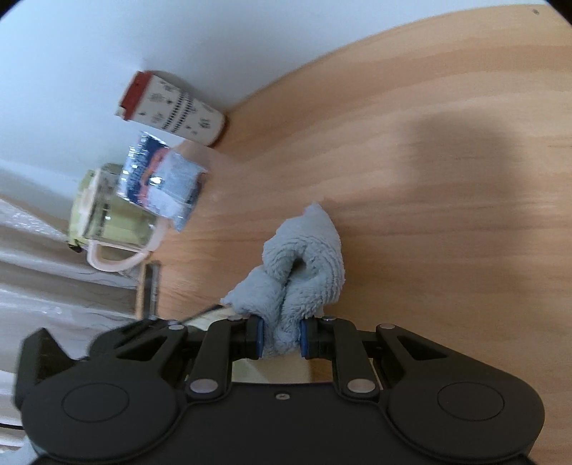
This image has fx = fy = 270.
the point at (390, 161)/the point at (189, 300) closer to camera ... the point at (390, 161)
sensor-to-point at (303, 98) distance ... 29.4 cm
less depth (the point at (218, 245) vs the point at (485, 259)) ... the point at (485, 259)
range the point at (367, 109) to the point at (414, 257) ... 15.0 cm
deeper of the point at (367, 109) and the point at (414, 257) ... the point at (367, 109)
